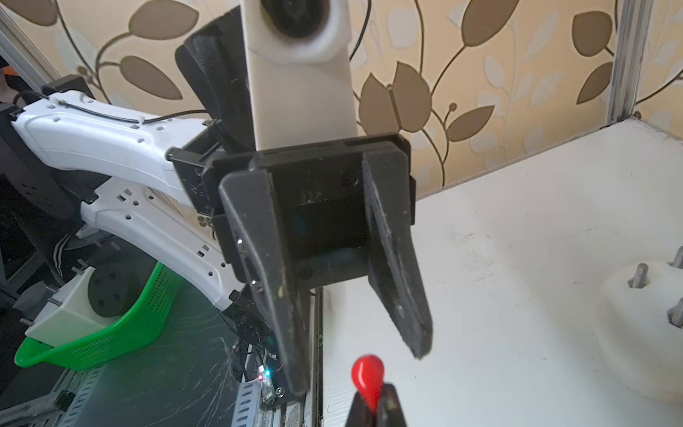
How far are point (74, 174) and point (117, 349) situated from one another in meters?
0.447

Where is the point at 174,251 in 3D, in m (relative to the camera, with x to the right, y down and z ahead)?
(-0.215, 0.048, 0.425)

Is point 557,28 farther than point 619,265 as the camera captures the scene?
Yes

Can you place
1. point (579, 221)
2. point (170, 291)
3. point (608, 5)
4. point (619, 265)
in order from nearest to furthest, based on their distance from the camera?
1. point (619, 265)
2. point (579, 221)
3. point (608, 5)
4. point (170, 291)

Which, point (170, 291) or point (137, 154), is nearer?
point (137, 154)

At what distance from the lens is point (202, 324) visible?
2.151 ft

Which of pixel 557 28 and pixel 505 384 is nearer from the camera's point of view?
pixel 505 384

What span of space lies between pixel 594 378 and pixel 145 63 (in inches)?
31.98

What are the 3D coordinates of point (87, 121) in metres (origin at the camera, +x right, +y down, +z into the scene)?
(-0.231, -0.077, 0.313)

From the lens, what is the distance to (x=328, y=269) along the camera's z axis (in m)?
0.158

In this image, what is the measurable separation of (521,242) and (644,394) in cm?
23.6

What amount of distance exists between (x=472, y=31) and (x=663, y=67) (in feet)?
1.156

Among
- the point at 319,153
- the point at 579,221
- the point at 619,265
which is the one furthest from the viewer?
the point at 579,221

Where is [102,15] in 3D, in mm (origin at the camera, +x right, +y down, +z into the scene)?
(-388, -299, 565)

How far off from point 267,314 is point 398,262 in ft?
0.161

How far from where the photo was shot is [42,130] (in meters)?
0.318

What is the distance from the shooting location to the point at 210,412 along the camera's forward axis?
0.492 meters

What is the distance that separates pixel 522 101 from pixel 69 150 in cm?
73.6

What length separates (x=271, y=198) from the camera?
0.404ft

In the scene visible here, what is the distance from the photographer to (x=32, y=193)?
364 millimetres

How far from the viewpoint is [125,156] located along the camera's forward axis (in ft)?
0.993

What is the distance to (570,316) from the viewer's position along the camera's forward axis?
0.372 metres

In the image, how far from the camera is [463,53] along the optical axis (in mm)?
591
